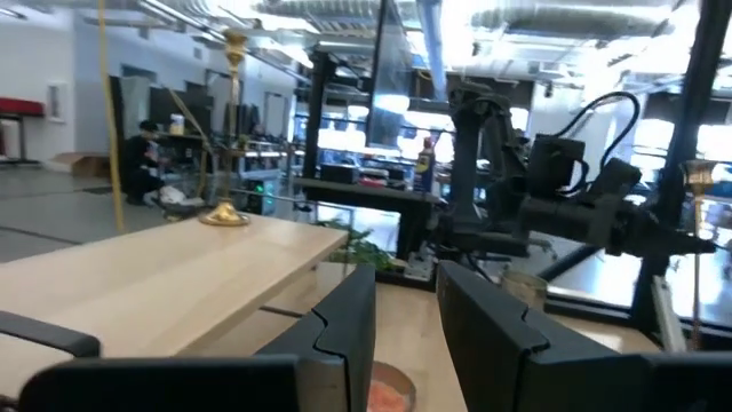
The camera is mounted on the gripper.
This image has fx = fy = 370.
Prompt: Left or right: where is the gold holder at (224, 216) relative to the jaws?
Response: left

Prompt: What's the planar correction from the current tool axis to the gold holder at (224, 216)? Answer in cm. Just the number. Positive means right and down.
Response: -19.9, 11.7

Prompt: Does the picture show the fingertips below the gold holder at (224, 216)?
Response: yes

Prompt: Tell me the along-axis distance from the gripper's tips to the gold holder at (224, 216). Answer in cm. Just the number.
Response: 35.1

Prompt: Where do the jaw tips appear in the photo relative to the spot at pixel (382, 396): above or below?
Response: above

